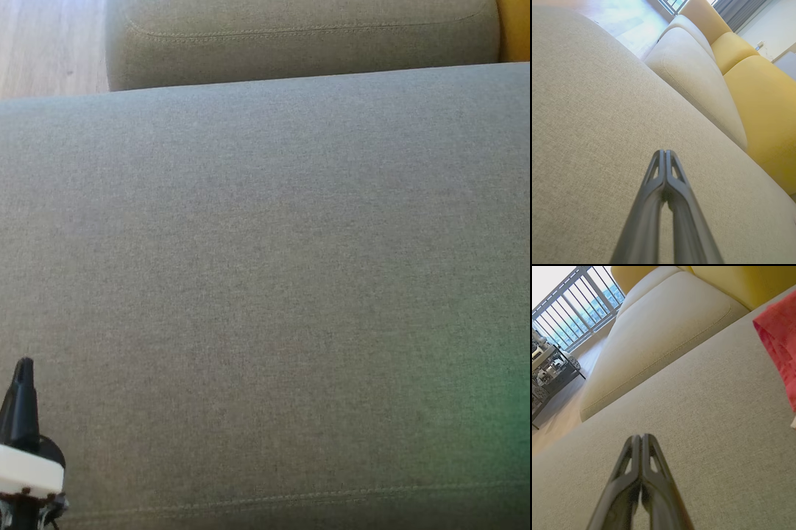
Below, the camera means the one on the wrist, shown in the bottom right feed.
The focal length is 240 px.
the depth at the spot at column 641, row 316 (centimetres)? Estimated at 106.4 centimetres.
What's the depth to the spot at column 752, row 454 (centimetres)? The spot at column 752, row 454 sits about 20.8 centimetres away.
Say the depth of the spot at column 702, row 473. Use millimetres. The depth is 221 millimetres.
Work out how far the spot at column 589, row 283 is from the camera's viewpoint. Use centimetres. About 357.6 centimetres from the camera.
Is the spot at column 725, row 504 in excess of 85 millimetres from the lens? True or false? True
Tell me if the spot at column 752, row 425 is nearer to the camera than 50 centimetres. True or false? True
